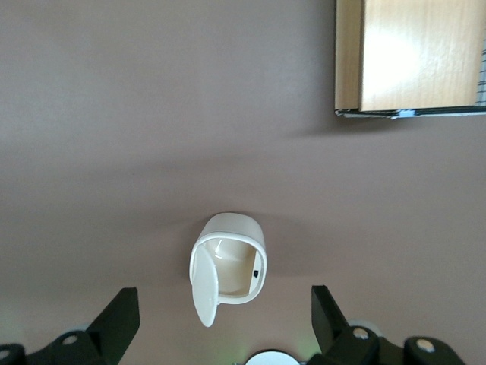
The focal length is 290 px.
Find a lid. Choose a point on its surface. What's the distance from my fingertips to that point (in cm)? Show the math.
Where the fingertips would meet: at (228, 283), depth ≈ 15.5 cm
Lid: at (205, 281), depth ≈ 47.4 cm
Ahead = object depth − fingertip depth = 47.4 − 15.5 = 31.9 cm
Right of the fingertips ≈ -5.7 cm
Down from the fingertips ≈ 10.7 cm
Distance = √(ahead² + right² + down²) = √(31.9² + (-5.7)² + 10.7²) = 34.1 cm
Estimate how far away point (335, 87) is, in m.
0.557
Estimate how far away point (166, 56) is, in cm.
56.0
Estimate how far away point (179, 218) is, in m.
0.634
